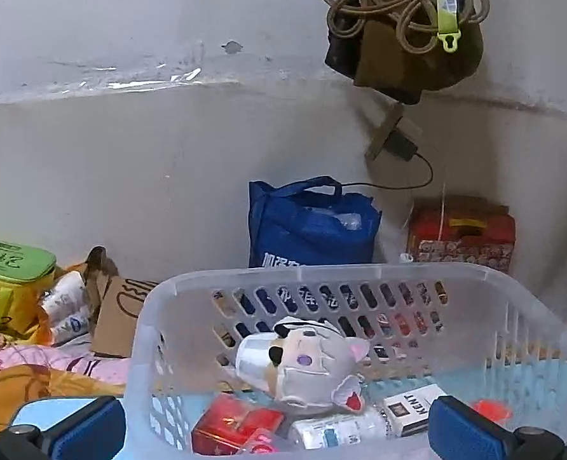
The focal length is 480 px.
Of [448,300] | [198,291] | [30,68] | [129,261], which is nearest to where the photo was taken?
[198,291]

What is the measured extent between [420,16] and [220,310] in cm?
58.4

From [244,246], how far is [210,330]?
2.343ft

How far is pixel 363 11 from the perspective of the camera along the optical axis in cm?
70.5

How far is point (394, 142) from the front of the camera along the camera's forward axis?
978 mm

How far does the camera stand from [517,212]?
1.088m

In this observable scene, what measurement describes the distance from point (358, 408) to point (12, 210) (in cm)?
96.5

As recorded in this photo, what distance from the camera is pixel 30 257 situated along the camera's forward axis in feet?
3.148

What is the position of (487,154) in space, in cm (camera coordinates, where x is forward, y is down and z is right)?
(103.3, -18.9, 47.6)

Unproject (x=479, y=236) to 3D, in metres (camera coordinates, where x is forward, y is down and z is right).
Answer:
(1.051, 0.005, 0.462)

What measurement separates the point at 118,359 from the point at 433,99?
2.874 feet

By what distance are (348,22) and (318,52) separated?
209mm

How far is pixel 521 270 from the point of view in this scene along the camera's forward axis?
45.07 inches

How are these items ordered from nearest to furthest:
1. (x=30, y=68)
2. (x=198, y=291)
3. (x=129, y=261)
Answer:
(x=198, y=291) < (x=30, y=68) < (x=129, y=261)

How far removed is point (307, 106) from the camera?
0.968 meters

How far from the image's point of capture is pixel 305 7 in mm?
901

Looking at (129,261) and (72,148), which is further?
(129,261)

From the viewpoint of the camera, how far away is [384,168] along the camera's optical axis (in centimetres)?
102.2

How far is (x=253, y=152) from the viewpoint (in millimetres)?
988

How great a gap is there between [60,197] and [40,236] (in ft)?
0.366

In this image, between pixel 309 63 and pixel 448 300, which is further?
pixel 309 63

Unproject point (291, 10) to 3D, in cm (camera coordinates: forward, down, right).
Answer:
(90.1, -45.5, 1.7)

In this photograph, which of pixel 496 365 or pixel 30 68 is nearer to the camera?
pixel 496 365
